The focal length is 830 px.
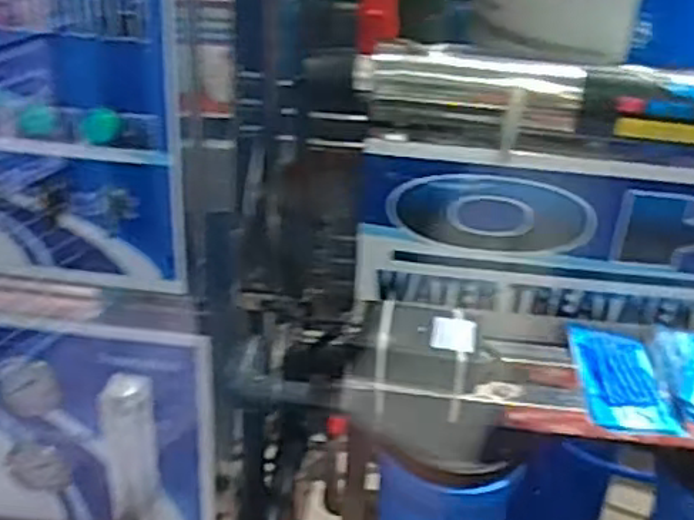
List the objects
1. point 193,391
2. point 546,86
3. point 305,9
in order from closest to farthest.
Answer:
point 546,86 < point 193,391 < point 305,9

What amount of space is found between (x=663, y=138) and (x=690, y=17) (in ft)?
0.566

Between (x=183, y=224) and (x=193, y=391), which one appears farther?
(x=193, y=391)

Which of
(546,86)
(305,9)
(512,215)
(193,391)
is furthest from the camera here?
(305,9)

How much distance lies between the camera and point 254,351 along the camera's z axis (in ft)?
2.461

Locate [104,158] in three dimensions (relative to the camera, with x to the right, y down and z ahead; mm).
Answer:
(-194, -81, 672)

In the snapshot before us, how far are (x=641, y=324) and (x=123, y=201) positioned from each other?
0.454 m

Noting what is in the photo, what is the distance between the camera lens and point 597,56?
27.61 inches

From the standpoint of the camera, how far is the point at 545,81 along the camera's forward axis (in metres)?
0.613

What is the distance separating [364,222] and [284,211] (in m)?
0.558

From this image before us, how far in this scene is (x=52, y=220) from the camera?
2.350 ft

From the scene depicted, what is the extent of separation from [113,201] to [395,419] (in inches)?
11.52

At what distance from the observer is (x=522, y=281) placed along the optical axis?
72.2cm

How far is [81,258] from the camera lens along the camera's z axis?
2.564 feet

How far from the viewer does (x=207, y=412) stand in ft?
2.650

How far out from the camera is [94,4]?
619mm

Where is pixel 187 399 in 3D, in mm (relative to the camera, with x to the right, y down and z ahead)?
(-152, 133, 797)

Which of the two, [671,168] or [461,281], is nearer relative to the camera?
[671,168]

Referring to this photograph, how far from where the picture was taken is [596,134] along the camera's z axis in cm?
62.5

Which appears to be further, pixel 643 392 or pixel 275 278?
pixel 275 278

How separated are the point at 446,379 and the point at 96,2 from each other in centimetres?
38.2

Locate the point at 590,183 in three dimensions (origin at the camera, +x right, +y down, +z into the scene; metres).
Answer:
(0.195, -0.062, 0.666)

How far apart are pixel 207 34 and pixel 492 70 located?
214mm
